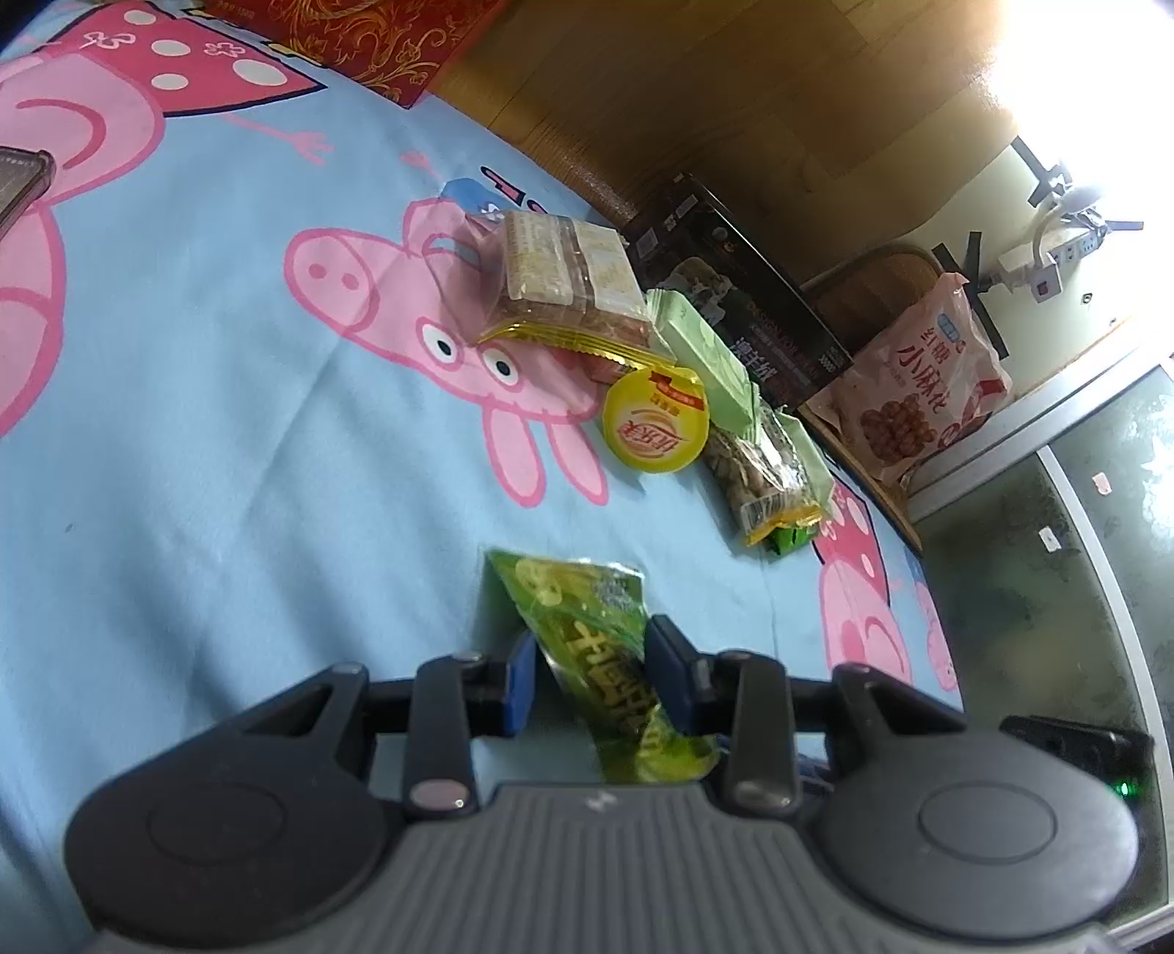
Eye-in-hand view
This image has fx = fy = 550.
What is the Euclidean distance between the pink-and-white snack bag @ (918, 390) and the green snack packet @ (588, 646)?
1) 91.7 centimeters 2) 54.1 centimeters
2
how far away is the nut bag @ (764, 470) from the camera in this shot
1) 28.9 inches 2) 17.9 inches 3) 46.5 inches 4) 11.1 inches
4
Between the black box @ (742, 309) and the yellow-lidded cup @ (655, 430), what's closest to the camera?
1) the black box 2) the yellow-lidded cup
2
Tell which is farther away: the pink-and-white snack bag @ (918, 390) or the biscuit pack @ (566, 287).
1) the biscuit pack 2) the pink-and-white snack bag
2
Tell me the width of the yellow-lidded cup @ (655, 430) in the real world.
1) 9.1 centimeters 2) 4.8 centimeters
2
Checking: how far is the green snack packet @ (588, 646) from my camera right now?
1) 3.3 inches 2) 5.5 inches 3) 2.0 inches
2
